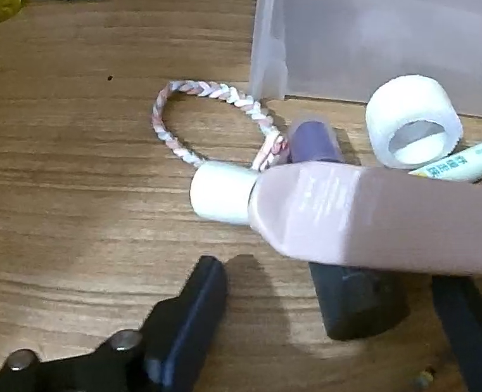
Input: I need the depth offset of pixel column 190, row 103 relative to the white tape roll located at column 413, row 122, please. Measure in centimetres. Number only.
Output: 4.0
Input: I'm trying to figure out if the pink tube located at column 426, row 224 or pixel column 453, row 77 is closer to the camera. Which?
Output: pink tube located at column 426, row 224
Input: Estimate the distance from the camera to the dark bottle located at column 359, row 306. Measure in centimetres. Number only.
Output: 10.2
Input: the depth at pixel column 130, row 317 in centimetres? Number only.
Output: 12.4
Input: So how far away from us is pixel column 442, row 64 in this picture in centimetres? Number only.
Output: 16.0
